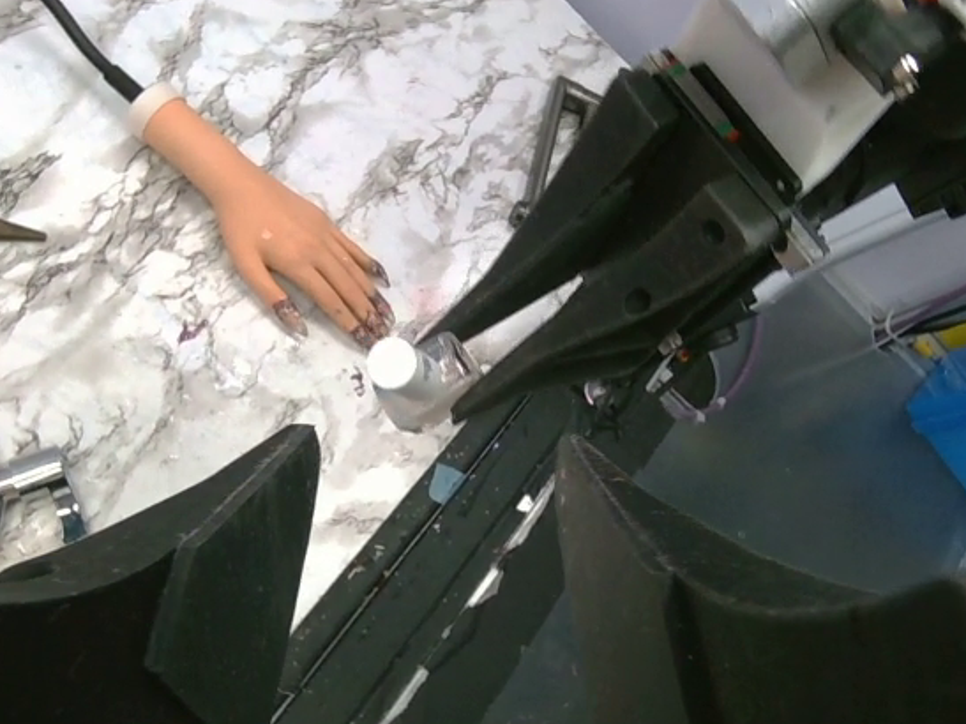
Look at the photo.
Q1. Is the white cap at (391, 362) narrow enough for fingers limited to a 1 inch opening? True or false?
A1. True.

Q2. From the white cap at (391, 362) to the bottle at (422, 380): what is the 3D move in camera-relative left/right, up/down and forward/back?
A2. Right: 0.4 inches, down: 0.2 inches, forward: 0.3 inches.

